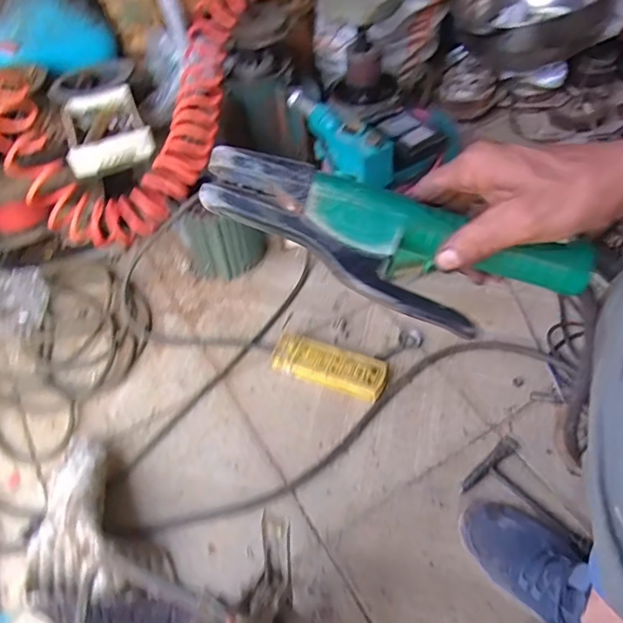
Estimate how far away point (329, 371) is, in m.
0.83
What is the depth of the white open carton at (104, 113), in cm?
90.7
